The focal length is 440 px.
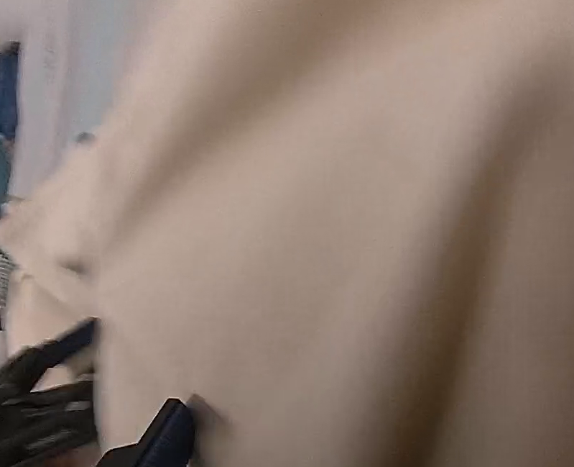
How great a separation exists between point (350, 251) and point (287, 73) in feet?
0.198

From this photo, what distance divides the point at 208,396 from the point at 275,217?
0.052 meters

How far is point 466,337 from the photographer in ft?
0.262

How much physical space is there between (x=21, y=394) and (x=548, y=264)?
0.212 meters

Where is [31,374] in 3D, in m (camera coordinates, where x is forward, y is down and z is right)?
(0.179, 0.062, -0.124)

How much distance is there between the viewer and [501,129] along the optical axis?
79 mm

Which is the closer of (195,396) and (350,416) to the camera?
(350,416)

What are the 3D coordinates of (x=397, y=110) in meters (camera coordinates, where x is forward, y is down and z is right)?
(0.098, -0.029, 0.025)

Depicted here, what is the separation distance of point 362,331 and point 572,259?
4.5 centimetres

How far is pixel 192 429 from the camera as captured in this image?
116mm

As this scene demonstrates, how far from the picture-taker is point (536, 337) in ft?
0.234

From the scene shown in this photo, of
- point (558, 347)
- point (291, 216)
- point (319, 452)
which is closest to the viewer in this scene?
point (558, 347)

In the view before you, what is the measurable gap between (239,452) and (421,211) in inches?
2.95

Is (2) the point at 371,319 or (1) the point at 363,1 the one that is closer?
(2) the point at 371,319

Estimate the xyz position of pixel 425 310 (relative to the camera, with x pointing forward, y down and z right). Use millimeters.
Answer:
(84, 15, 27)

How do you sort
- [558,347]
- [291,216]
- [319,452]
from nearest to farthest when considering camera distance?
[558,347], [319,452], [291,216]

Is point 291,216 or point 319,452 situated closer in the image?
point 319,452

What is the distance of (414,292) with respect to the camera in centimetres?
8.5

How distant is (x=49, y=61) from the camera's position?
0.753 meters

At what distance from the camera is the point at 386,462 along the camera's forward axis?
0.082 m

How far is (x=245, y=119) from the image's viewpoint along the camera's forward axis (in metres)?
0.134

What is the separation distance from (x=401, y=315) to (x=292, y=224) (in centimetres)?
3.7

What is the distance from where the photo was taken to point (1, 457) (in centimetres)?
15.3
